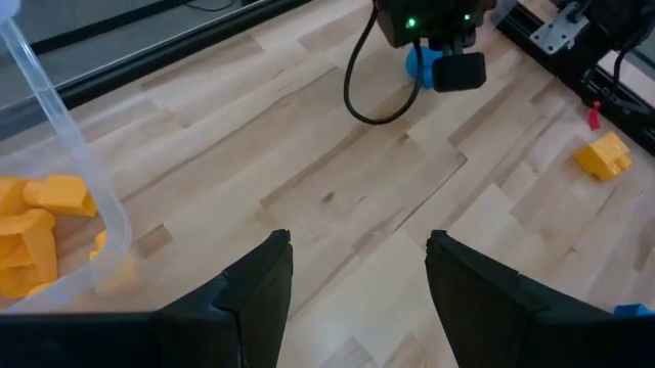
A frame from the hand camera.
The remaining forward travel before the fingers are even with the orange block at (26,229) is 0.159 metres.
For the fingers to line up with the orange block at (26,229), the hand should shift 0.276 metres to the left.
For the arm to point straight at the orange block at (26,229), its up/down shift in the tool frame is 0.077 metres down.
